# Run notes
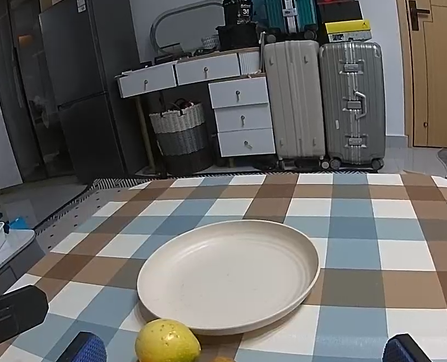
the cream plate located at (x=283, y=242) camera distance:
0.4 metres
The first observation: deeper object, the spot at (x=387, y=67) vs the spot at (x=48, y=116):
the spot at (x=48, y=116)
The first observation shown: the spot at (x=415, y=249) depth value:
0.4 metres
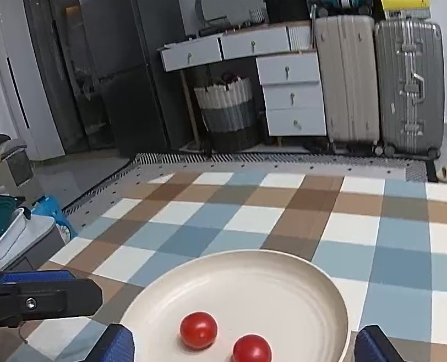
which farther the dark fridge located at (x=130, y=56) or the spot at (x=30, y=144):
the spot at (x=30, y=144)
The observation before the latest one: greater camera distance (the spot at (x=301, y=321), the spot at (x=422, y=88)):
the spot at (x=422, y=88)
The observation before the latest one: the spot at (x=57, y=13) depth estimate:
2.0 metres
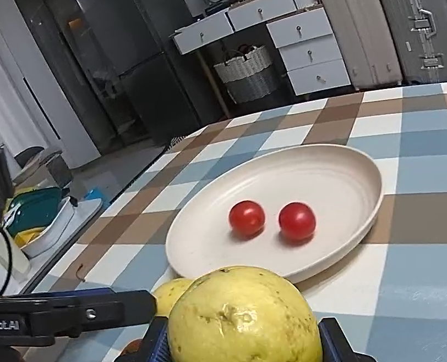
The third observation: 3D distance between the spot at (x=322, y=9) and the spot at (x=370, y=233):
1.7 metres
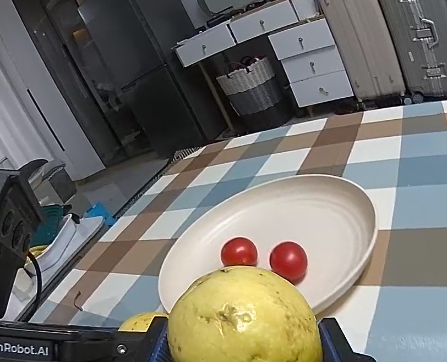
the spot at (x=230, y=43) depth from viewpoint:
1.9 metres
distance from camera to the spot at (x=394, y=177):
0.3 metres
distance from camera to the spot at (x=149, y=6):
2.1 metres
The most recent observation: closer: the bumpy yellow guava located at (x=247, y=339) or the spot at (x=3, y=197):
the bumpy yellow guava located at (x=247, y=339)
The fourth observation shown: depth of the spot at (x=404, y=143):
0.4 metres
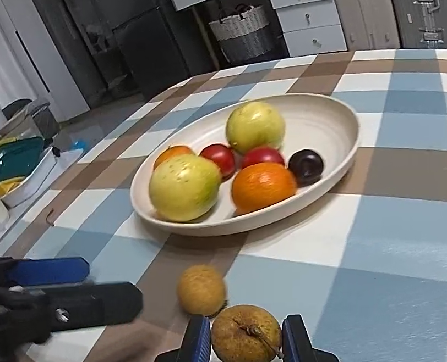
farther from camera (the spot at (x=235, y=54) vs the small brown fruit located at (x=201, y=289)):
the spot at (x=235, y=54)
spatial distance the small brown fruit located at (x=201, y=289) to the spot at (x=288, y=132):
0.2 metres
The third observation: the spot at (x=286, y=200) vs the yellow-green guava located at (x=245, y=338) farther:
the spot at (x=286, y=200)
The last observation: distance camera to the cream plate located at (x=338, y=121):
0.3 metres
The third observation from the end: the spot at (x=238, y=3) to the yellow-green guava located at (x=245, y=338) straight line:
2.0 metres
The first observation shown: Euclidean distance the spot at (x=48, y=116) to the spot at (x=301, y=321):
2.8 metres
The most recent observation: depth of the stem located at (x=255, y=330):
0.1 metres
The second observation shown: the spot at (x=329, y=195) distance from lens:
0.5 metres
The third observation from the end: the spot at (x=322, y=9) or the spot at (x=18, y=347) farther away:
the spot at (x=322, y=9)
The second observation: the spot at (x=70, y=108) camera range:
2.8 metres
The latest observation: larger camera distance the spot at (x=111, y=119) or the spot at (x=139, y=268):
the spot at (x=111, y=119)
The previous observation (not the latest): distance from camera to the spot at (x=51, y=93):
3.0 metres
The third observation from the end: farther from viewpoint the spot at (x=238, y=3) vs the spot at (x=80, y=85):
the spot at (x=80, y=85)
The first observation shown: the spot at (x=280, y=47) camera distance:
1.8 metres
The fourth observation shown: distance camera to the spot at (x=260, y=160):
0.5 metres
